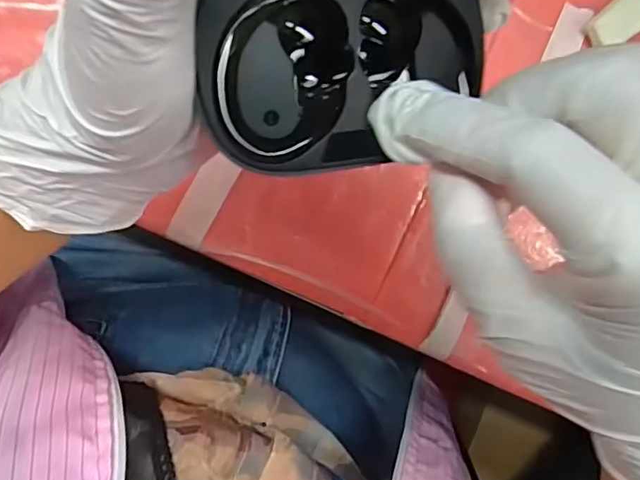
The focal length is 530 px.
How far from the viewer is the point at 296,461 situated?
21.3 centimetres

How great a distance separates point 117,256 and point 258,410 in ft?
0.591

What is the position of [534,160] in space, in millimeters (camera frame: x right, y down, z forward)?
(50, -18, 123)

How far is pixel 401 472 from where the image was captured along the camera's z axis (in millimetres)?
272

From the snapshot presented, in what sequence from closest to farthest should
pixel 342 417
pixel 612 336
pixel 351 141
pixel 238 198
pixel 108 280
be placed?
pixel 612 336 < pixel 351 141 < pixel 238 198 < pixel 342 417 < pixel 108 280

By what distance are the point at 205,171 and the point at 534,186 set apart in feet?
0.672

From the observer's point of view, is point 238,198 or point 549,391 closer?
point 549,391

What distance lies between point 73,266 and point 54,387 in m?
0.198

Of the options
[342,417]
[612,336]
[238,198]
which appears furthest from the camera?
[342,417]

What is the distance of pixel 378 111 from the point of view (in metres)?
0.147

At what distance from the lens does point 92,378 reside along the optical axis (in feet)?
0.738

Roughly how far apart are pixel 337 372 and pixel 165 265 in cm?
15.3

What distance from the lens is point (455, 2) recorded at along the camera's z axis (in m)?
0.154

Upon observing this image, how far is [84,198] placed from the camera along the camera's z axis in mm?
173

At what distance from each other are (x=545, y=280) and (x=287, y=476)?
12.9 centimetres

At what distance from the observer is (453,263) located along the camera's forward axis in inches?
5.74

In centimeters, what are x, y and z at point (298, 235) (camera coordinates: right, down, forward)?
(-1.2, -0.3, 29.8)

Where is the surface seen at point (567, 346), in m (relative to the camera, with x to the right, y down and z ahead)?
(0.064, 0.028, 0.137)

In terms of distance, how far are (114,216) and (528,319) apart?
135mm

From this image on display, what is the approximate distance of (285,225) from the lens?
296 millimetres

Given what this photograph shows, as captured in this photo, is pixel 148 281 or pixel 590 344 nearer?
pixel 590 344

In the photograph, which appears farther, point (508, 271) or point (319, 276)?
point (319, 276)

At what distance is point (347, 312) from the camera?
0.312 m
